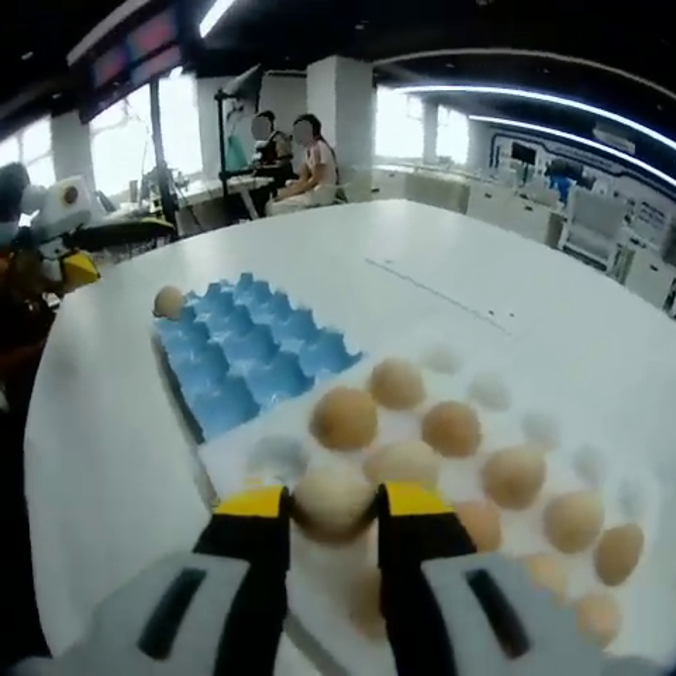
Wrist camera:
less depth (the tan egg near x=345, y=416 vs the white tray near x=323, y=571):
the white tray
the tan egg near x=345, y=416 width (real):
1.6 inches
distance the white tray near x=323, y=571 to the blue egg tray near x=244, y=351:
7.7 inches
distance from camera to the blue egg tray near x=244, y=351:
10.2 inches
